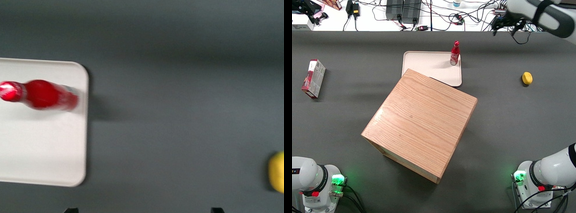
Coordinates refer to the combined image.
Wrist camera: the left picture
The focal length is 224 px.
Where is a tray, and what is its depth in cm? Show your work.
Position in the image: (26, 153)
Endpoints: (24, 183), (29, 60)
Size in pixels = √((29 − 24)² + (183 − 60)²) = 123 px
Physical size ≈ 26.7 cm
Distance = focal length × physical size / size in pixels = 224 × 26.7 / 123 = 48.6 cm
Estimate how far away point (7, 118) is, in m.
0.476
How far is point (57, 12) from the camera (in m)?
0.453
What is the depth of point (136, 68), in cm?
46.3
